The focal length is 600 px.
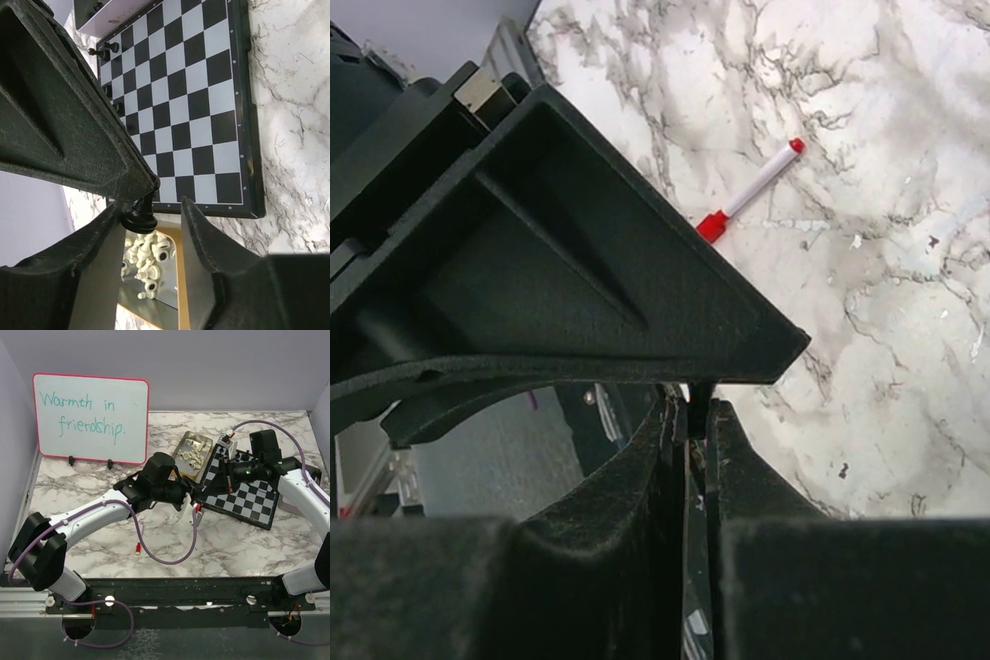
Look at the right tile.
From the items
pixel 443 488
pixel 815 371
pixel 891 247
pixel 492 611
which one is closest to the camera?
pixel 492 611

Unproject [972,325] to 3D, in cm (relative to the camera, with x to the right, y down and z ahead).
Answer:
(15.5, -0.2, 28.0)

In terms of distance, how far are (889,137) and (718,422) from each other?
0.263 m

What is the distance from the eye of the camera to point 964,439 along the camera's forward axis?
0.281 metres

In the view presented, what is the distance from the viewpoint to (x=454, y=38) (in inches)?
28.61

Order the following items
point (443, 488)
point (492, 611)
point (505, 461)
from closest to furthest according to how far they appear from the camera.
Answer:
point (492, 611)
point (505, 461)
point (443, 488)

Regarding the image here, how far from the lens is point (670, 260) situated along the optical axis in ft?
0.445

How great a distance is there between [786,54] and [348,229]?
1.080 feet

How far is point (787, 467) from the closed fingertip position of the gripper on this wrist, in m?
0.238

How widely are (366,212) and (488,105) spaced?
36mm

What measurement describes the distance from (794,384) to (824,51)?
0.207 meters

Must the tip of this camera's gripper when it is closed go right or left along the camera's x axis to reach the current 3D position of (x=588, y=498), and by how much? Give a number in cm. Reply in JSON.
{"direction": "left", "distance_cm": 2.0}

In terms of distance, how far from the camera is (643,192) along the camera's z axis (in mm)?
134

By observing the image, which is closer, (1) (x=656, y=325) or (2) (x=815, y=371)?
(1) (x=656, y=325)

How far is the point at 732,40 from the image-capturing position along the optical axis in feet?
1.387

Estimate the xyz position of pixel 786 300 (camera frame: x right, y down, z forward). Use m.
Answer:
(0.081, -0.019, 0.374)

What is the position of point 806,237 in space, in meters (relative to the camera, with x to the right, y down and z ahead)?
(0.091, -0.057, 0.363)

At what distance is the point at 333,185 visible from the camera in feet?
0.441

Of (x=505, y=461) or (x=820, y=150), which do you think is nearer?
(x=820, y=150)

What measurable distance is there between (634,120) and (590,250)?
0.404 m

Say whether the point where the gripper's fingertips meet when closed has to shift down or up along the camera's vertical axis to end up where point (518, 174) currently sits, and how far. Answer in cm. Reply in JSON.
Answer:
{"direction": "up", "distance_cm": 5.4}

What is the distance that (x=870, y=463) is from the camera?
321mm

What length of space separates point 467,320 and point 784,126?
11.85 inches

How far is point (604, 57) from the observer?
552 millimetres

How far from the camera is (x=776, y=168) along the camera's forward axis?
0.377 metres

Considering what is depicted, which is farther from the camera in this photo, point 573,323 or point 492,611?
point 573,323

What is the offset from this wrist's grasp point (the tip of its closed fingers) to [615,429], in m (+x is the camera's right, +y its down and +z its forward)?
(-0.046, 0.063, 0.353)
